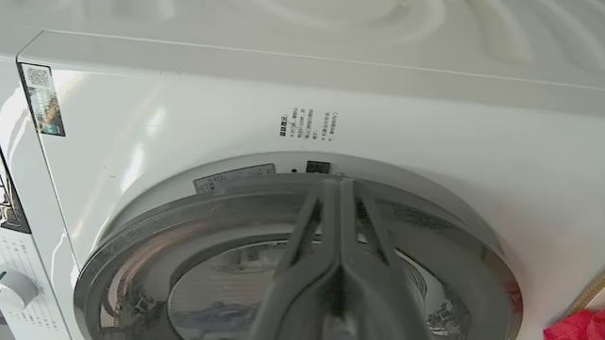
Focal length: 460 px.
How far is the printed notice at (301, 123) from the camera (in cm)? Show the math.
Real size ≈ 5.1 cm
Edges: (280, 121), (337, 128)
Size in the image = √((337 − 280)² + (128 − 121)²) = 57 px
Depth = focal length × real size / size in the image = 460 × 5.1 / 57 = 41.2 cm
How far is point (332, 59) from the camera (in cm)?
43.2
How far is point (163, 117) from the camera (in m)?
0.41
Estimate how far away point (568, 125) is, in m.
0.41
